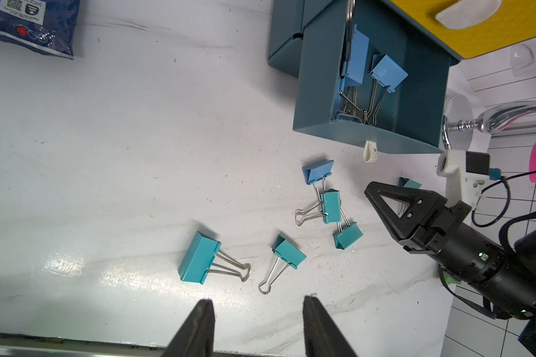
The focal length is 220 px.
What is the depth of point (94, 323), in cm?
23.2
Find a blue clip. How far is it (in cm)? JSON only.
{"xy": [388, 73], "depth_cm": 28.8}
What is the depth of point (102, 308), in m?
0.23
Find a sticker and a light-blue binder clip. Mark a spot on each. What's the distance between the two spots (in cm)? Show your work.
Sticker: at (17, 4), depth ≈ 17.8 cm
Light-blue binder clip: at (286, 251), depth ≈ 32.6 cm
Gap across the image ≈ 33.3 cm
Depth gap = 32.6 - 17.8 = 14.8 cm
Distance = √(gap across the image² + depth gap²) = √(33.3² + 14.8²) = 36.4 cm
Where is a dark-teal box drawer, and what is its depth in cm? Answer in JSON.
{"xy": [408, 129], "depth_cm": 30.6}
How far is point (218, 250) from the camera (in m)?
0.29
